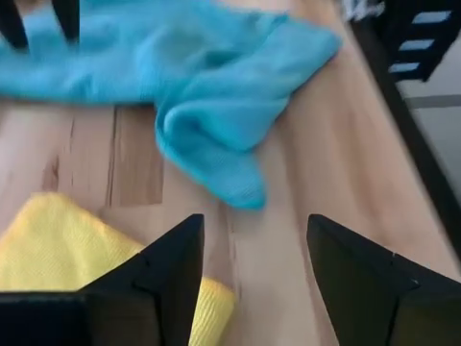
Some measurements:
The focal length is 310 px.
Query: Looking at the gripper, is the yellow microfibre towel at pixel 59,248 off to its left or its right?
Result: left
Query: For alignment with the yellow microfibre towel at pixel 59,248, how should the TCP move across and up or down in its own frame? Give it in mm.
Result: left 119 mm, down 53 mm
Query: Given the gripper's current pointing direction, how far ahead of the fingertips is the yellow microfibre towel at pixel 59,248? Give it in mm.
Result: 69 mm
